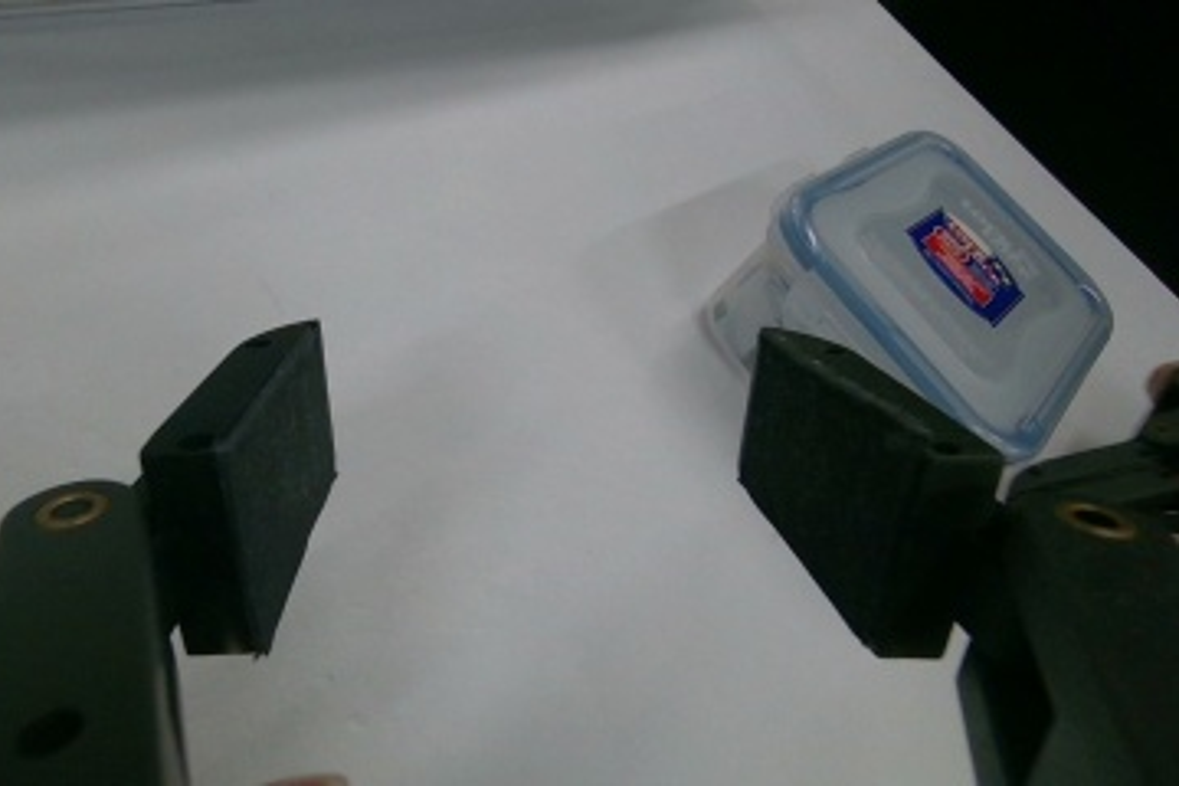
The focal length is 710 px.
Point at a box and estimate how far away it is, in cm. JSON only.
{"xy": [908, 270], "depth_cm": 19.7}
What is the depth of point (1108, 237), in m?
0.409
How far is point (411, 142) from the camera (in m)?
0.222
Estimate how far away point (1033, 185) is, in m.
0.406
